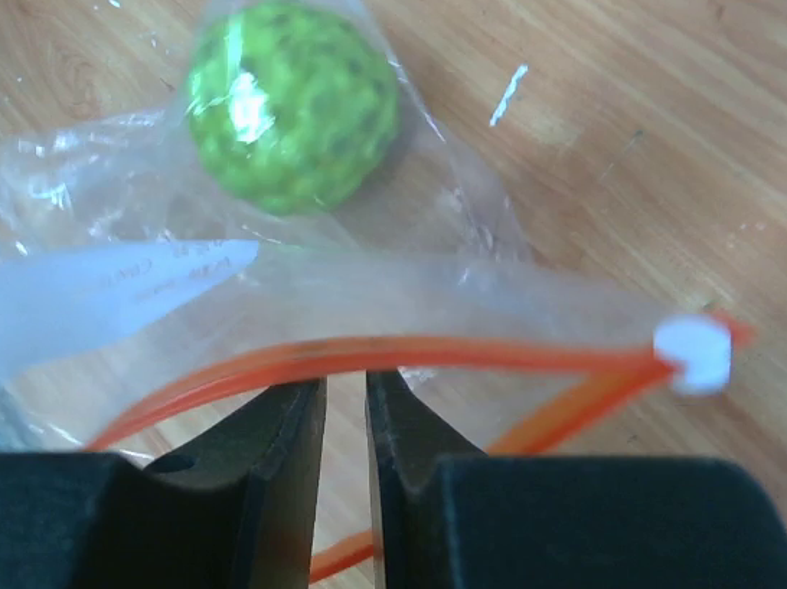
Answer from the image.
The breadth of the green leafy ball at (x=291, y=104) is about 7.4 cm.
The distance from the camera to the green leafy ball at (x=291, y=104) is 18.5 cm.
